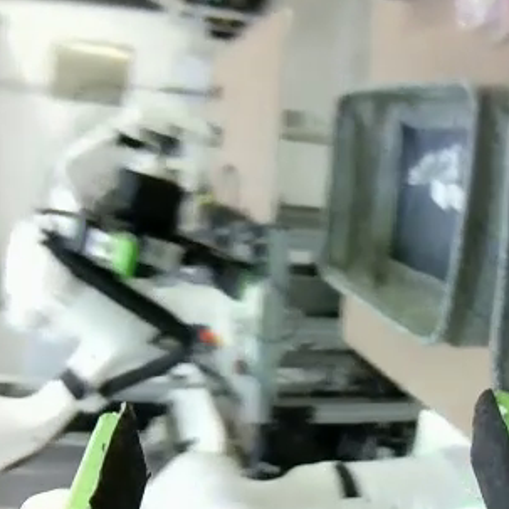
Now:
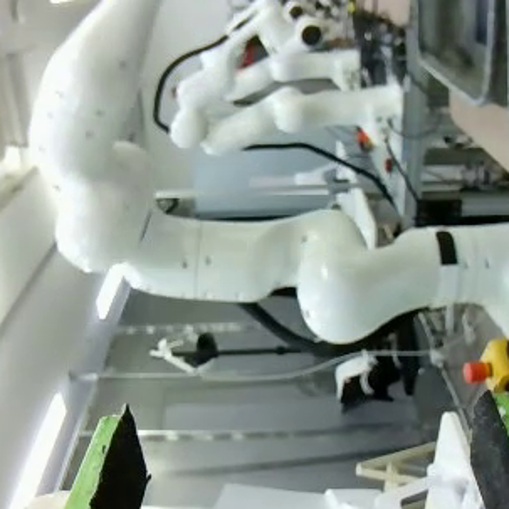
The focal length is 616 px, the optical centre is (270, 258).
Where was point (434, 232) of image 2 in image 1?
[332, 467]
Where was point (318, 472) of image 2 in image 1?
out of view
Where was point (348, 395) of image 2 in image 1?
out of view
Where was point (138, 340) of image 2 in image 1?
out of view
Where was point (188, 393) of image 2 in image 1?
out of view
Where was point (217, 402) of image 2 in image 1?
out of view
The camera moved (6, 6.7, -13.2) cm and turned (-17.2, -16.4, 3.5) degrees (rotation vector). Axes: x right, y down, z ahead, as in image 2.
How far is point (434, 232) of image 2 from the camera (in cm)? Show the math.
Match in image 1: (332, 467)
Lens distortion: too large to triangulate
Depth by eye ~ 84.3 cm
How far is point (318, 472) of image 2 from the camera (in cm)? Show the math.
Match in image 1: out of view, so can't triangulate
Depth by eye ~ 360.5 cm
